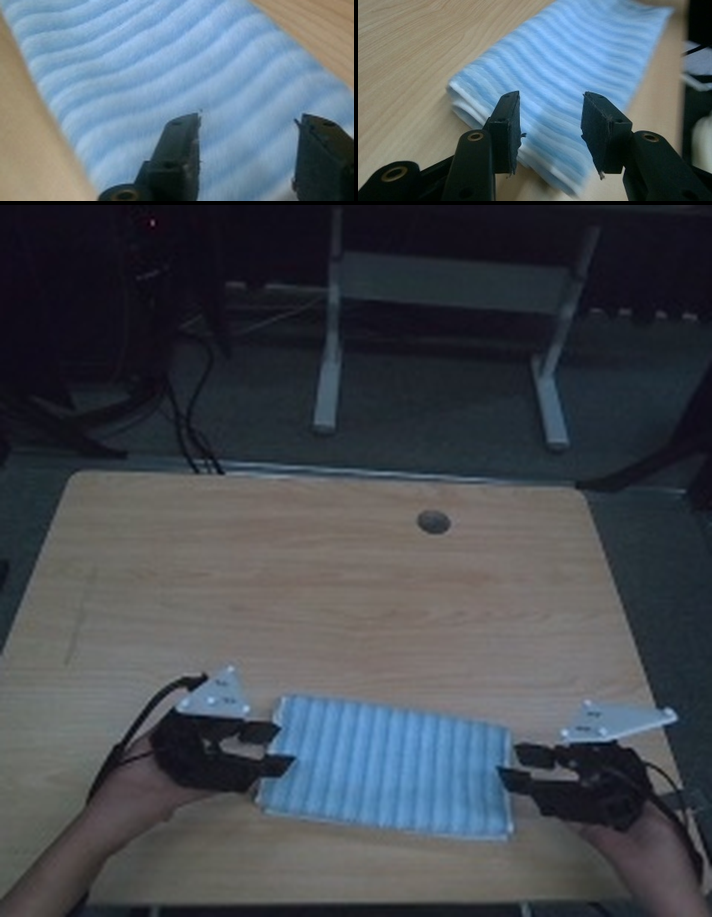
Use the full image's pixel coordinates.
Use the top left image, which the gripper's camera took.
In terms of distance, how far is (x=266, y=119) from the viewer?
177mm

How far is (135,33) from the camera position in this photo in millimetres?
237

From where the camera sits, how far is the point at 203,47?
0.707ft

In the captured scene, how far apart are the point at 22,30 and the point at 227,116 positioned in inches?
6.44

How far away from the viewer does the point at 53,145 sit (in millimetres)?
214

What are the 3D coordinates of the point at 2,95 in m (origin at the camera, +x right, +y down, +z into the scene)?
(-0.119, -0.003, 0.247)

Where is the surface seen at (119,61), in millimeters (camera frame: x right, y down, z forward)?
(-36, -25, 227)

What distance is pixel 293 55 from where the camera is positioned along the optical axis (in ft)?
0.624

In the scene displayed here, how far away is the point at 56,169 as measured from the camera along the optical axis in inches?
8.04

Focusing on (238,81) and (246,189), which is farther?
(238,81)

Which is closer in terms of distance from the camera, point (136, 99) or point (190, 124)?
point (190, 124)

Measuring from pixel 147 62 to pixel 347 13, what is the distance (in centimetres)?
13.4

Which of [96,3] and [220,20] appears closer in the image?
[220,20]

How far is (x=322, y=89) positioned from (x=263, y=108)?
34mm

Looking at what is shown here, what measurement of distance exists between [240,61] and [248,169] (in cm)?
6.9

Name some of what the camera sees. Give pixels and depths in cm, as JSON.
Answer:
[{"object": "cloth", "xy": [160, 59], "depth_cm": 22.1}]

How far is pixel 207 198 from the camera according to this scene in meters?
0.159

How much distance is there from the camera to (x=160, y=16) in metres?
0.239
